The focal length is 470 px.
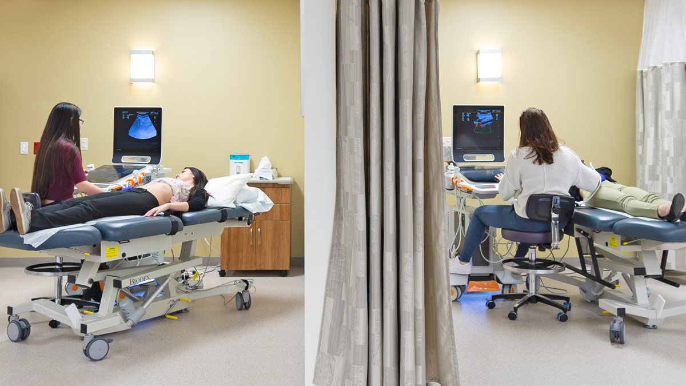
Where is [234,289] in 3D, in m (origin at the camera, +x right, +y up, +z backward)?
(-0.71, -0.63, -3.11)

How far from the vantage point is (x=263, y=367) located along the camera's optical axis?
2221mm

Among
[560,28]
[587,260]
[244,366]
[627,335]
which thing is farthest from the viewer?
[560,28]

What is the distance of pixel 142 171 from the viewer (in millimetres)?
3551

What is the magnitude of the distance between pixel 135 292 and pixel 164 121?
1743 millimetres

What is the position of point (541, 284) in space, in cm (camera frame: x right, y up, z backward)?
(160, -74, -381)

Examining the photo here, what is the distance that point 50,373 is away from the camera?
213 cm

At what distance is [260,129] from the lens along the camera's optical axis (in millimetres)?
4602

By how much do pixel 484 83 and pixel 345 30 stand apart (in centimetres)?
347

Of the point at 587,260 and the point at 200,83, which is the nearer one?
the point at 587,260

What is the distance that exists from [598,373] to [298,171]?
10.2 feet

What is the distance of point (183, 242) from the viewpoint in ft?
9.62

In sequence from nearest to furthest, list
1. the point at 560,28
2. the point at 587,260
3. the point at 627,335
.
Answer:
the point at 627,335, the point at 587,260, the point at 560,28

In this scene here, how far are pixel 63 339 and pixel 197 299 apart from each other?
0.82 meters

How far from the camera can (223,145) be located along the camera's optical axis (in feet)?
15.1

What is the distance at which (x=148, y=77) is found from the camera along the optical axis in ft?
14.8

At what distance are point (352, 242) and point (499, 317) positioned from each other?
2.00m

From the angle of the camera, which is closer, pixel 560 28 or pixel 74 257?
pixel 74 257

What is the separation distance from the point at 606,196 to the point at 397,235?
2250 millimetres

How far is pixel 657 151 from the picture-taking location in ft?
13.7

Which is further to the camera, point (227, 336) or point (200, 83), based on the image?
point (200, 83)

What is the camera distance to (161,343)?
8.30 feet

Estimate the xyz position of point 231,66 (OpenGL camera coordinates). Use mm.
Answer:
(-1085, 1226, -4590)
